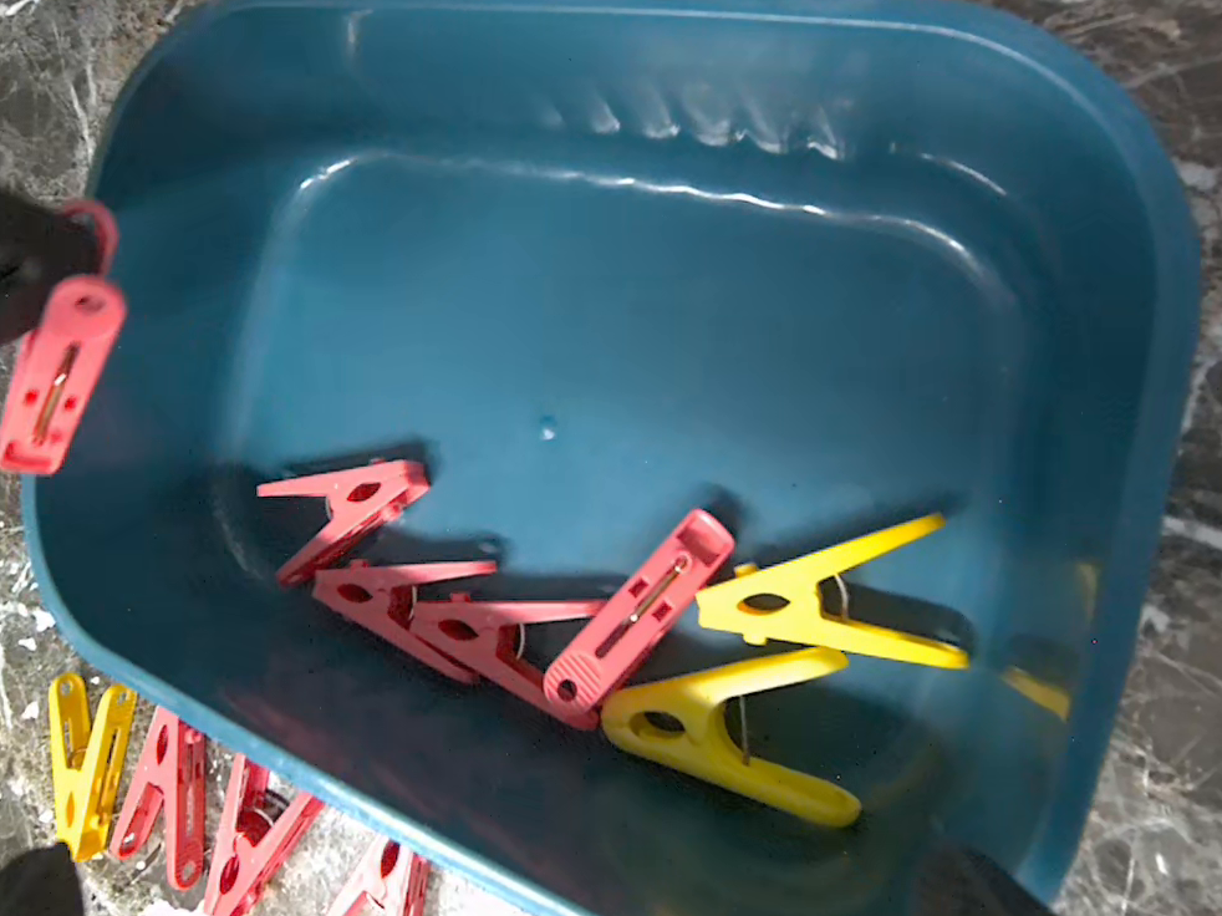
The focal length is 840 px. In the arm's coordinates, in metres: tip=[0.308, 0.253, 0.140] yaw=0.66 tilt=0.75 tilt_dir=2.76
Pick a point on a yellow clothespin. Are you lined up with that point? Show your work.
Yellow clothespin: pixel (665, 718)
Where the gripper would land if it went straight down: (700, 719)
Gap right in the image ≈ -0.009 m
Gap up in the image ≈ -0.002 m
Image right, in the arm's axes = (cos(yaw), sin(yaw)) = (cos(0.66), sin(0.66)) = (0.790, 0.613)
Image up, in the arm's axes = (-sin(yaw), cos(yaw)) = (-0.613, 0.790)
Move = gap right × image right + gap up × image up = -0.009 × (0.790, 0.613) + (-0.002) × (-0.613, 0.790) = (-0.006, -0.007) m
Target = tip + move = (0.308, 0.253) + (-0.006, -0.007) = (0.302, 0.246) m
Distance to move = √((-0.006)² + (-0.007)²) = 0.009 m
Lined up (within 0.02 m)? 0.009 < 0.02, so yes
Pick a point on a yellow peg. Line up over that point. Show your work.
Yellow peg: pixel (83, 744)
Where the gripper would land if it went straight down: (700, 719)
Gap right in the image ≈ -0.217 m
Gap up in the image ≈ -0.029 m
Image right, in the arm's axes = (cos(yaw), sin(yaw)) = (cos(0.66), sin(0.66)) = (0.790, 0.613)
Image up, in the arm's axes = (-sin(yaw), cos(yaw)) = (-0.613, 0.790)
Move = gap right × image right + gap up × image up = -0.217 × (0.790, 0.613) + (-0.029) × (-0.613, 0.790) = (-0.154, -0.156) m
Target = tip + move = (0.308, 0.253) + (-0.154, -0.156) = (0.154, 0.097) m
Distance to move = √((-0.154)² + (-0.156)²) = 0.219 m
Lined up to begin with (within 0.02 m)? 0.219 ≥ 0.02, so no
